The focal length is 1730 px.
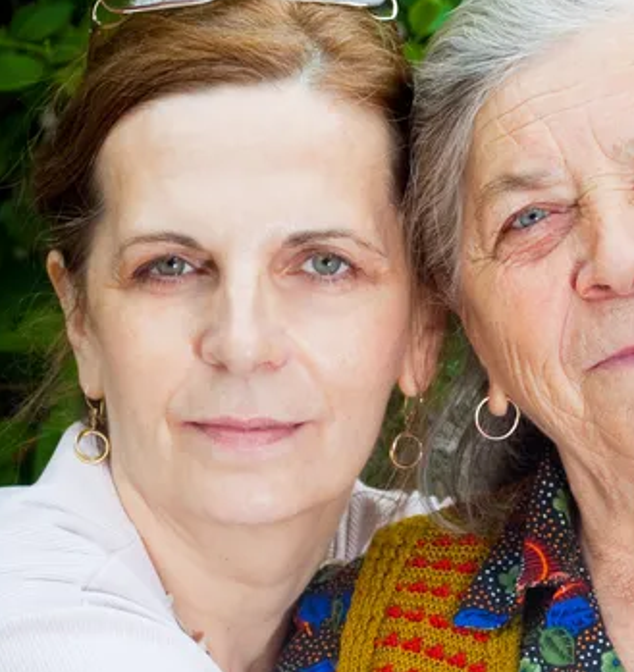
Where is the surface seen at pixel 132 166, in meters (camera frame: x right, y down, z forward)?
(-0.27, -0.25, 2.57)

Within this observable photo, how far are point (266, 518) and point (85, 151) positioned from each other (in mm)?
631

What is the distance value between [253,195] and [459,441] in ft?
1.95

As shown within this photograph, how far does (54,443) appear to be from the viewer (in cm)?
326

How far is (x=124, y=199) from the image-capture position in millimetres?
2578

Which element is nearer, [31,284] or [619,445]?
[619,445]

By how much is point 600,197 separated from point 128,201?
2.29ft

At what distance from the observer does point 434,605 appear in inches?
100

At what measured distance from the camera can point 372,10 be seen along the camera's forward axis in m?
2.74

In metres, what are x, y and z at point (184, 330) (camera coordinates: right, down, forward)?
(-0.19, -0.01, 2.52)

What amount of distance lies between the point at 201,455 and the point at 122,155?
0.46 metres

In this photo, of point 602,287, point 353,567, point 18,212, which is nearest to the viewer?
point 602,287

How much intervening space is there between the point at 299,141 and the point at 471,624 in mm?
738

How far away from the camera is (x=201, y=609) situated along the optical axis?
268 cm

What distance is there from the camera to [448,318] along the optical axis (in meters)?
2.72

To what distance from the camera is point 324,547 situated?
9.21 feet

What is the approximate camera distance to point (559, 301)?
2.38 metres

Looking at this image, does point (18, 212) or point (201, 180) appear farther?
point (18, 212)

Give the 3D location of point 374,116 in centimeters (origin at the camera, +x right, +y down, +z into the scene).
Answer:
(9, -33, 261)

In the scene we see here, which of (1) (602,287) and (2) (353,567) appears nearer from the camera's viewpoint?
(1) (602,287)

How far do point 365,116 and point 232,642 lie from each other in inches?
33.4

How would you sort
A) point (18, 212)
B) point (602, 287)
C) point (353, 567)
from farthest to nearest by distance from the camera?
point (18, 212) > point (353, 567) > point (602, 287)

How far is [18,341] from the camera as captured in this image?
3291 millimetres
